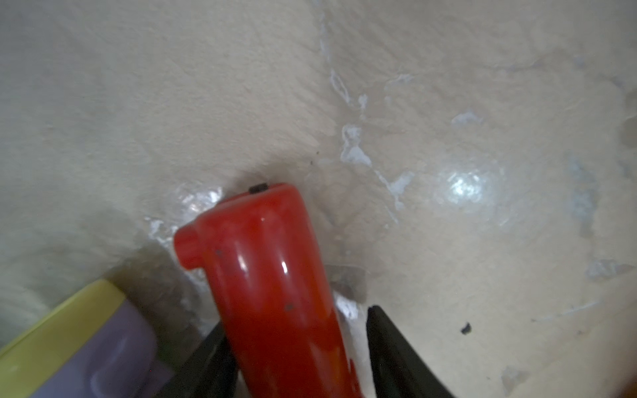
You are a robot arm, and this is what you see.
[INFO] shallower of the tabletop at <448, 103> and the red flashlight at <265, 269>: red flashlight
[INFO] shallower of the lavender flashlight at <100, 345> and point <478, 17>: lavender flashlight at <100, 345>
[INFO] real distance the lavender flashlight at <100, 345> to the tabletop at <448, 103> (cm): 14.0
[INFO] point <359, 168> camera depth (cm): 9.1
[INFO] depth of point <519, 127> (cm): 9.4
[INFO] point <464, 119> depth estimate (cm): 9.1
[INFO] camera depth of point <100, 123> (cm): 7.9
